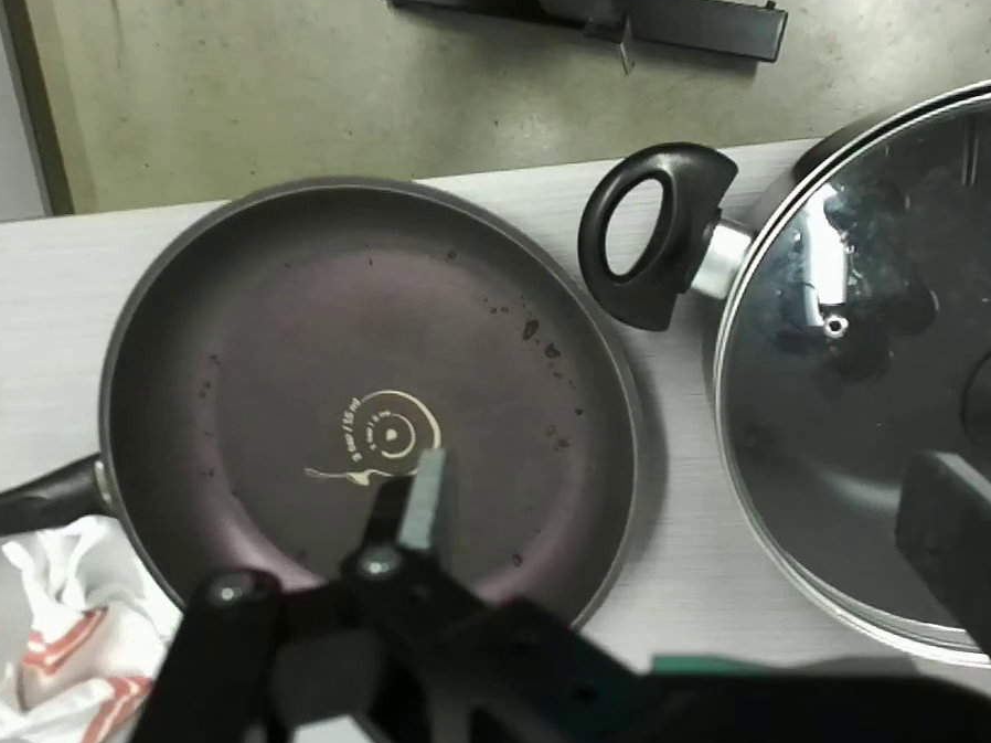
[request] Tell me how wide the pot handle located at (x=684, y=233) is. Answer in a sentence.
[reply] The span of the pot handle located at (x=684, y=233) from edge to edge is 5.6cm.
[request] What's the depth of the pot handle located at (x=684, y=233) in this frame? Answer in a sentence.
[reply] In this image, the depth of the pot handle located at (x=684, y=233) is roughly 34.9cm.
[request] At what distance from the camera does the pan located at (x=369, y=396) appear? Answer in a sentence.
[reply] From the viewpoint of this photo, the pan located at (x=369, y=396) is 50.5cm away.
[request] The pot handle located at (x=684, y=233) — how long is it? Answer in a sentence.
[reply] The longest side of the pot handle located at (x=684, y=233) is approximately 7.9cm.
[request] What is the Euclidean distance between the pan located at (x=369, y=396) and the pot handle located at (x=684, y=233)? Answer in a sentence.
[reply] The 3D distance between the pan located at (x=369, y=396) and the pot handle located at (x=684, y=233) comes to 23.9cm.
